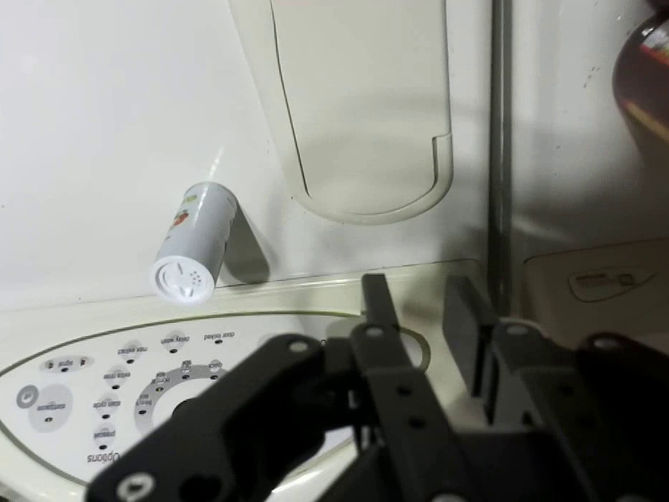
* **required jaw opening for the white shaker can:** 3.8 cm
